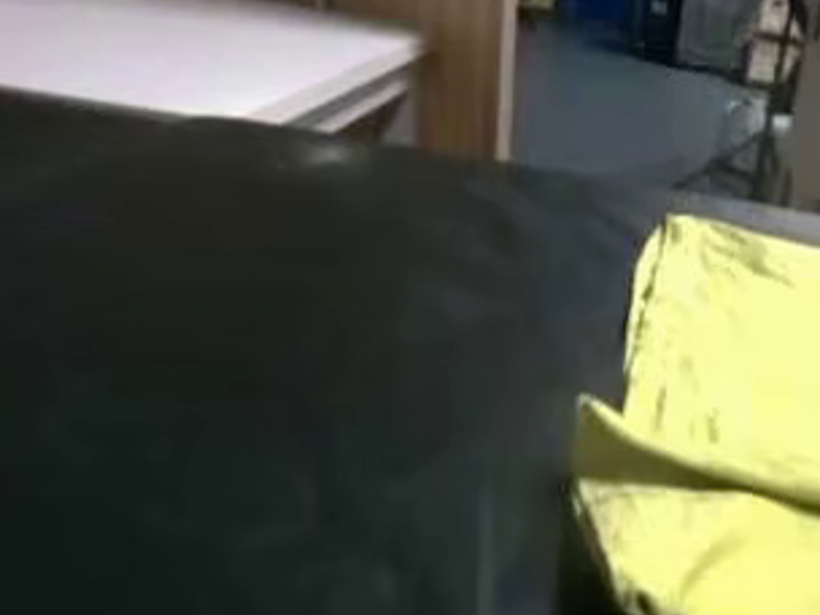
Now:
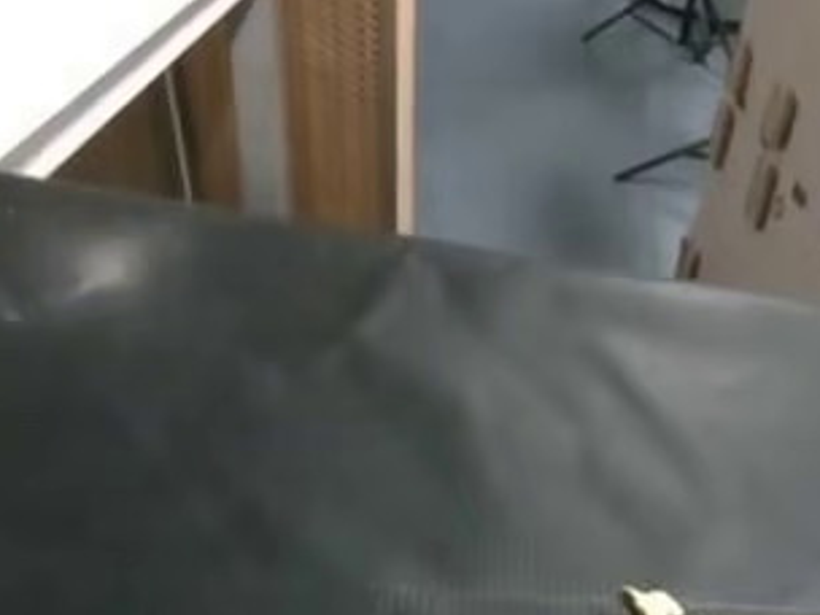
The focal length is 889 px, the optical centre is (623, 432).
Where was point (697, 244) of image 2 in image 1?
hidden
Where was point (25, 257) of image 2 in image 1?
[287, 150]
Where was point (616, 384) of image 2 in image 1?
[601, 213]
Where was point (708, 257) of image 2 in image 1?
hidden
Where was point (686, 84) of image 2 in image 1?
hidden
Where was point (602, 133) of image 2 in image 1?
hidden
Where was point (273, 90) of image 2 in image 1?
hidden
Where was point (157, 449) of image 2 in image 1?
[356, 207]
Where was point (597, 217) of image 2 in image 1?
hidden
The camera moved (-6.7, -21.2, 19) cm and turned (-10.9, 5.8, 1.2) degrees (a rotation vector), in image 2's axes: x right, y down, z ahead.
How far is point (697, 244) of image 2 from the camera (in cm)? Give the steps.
In image 1: hidden, so can't triangulate
Depth ≈ 174.1 cm
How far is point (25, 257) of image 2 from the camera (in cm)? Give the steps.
In image 1: (287, 150)
Lens distortion: small
Without the rotation = (287, 150) rotated by (10.9, -5.8, -1.2) degrees = (136, -61)
Parallax in y = -61 - 257 = -318 px
Pixels from centre = -61 - 432 = -493 px
Depth = (focal length × move down - pixels from centre × move ahead) / parallax = (889 × (-21.2) - (-493) × 19) / (-318) = (-18846.8 - (-9367)) / (-318) = -9479.8 / (-318) = 29.8 cm
